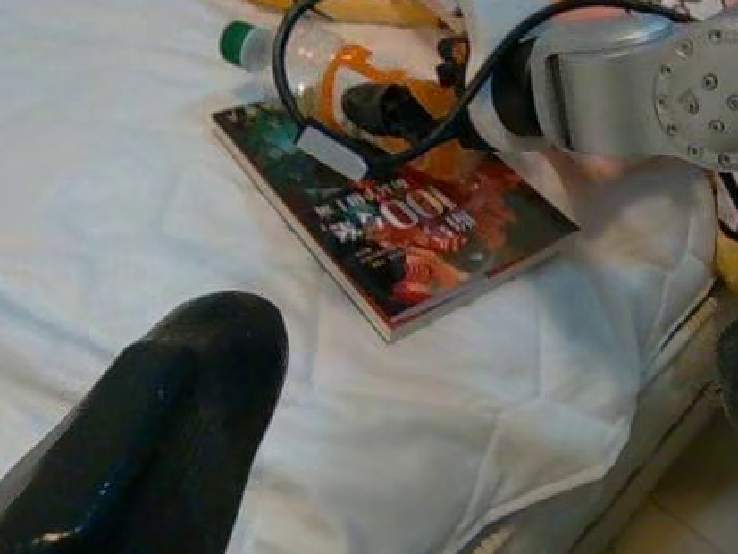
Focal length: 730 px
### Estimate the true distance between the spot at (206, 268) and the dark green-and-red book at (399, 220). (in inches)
Around 4.4 in.

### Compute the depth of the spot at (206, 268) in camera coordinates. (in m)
0.401 m or so.

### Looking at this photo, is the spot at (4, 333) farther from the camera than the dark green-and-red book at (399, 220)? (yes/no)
no

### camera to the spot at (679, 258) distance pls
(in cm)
I'd estimate 49.2 cm.

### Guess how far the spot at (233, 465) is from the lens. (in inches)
3.5 in.

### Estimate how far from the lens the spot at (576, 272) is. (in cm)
Looks like 43.9 cm.

